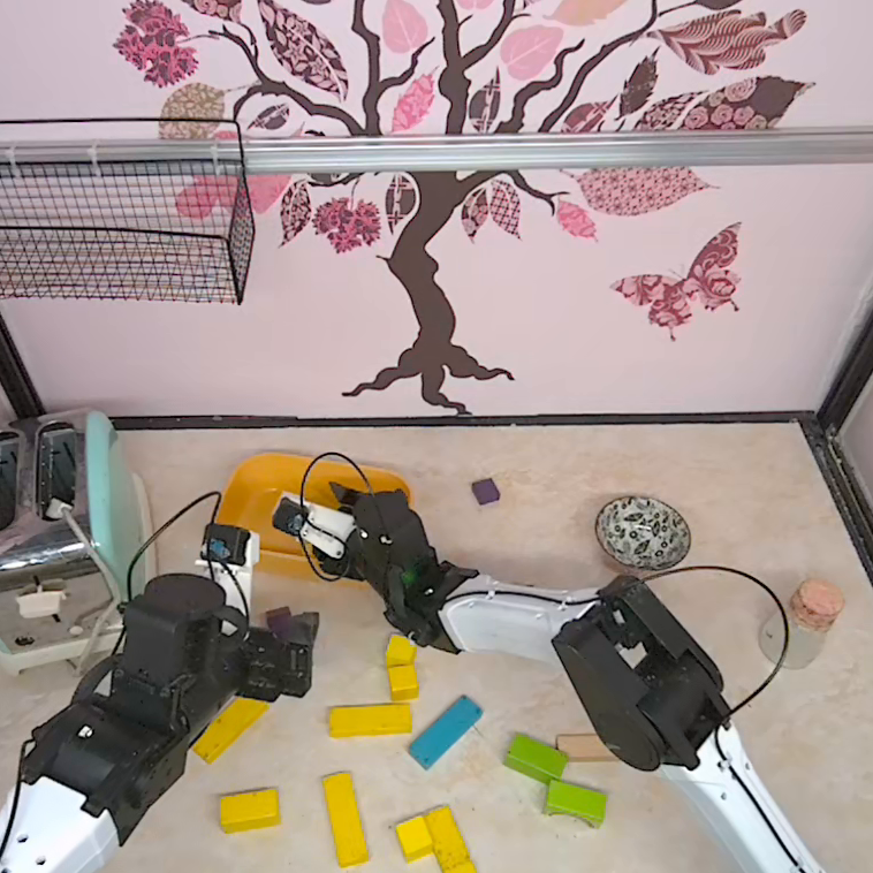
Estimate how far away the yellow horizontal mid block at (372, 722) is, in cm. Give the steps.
Actual size ≈ 9.6 cm
Endpoints: (328, 722), (415, 722)
Size in pixels = 415 - 328 = 87 px
Focal length ≈ 840 px
Distance = focal length · actual size / size in pixels = 840 · 9.6 / 87 = 92.7 cm
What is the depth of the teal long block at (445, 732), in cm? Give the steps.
Actual size ≈ 9.3 cm
Endpoints: (415, 763), (475, 702)
Size in pixels = √((475 - 415)² + (763 - 702)²) = 86 px
Distance = focal length · actual size / size in pixels = 840 · 9.3 / 86 = 90.8 cm
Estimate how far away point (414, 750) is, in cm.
90.4
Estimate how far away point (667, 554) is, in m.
1.061
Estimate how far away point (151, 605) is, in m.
0.568
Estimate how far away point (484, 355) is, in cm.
121.6
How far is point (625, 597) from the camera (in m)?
0.655
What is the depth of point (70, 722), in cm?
54.7
